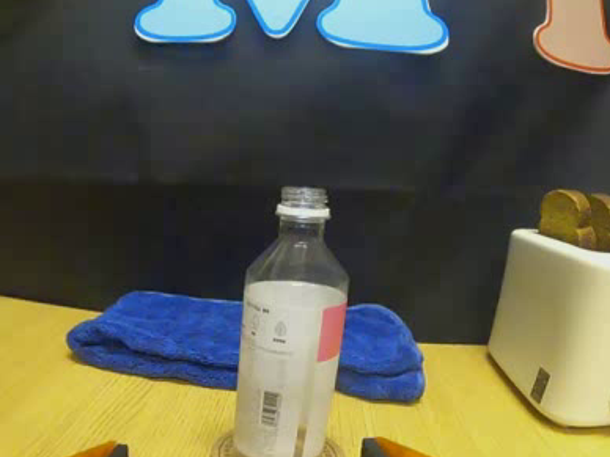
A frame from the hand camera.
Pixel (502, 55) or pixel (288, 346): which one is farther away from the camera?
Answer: Ranking pixel (502, 55) and pixel (288, 346) by depth, the farther comes out as pixel (502, 55).
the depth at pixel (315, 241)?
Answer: The z-distance from the camera to pixel (315, 241) is 26.3 centimetres.
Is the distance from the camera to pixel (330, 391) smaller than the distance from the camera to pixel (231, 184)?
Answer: Yes.
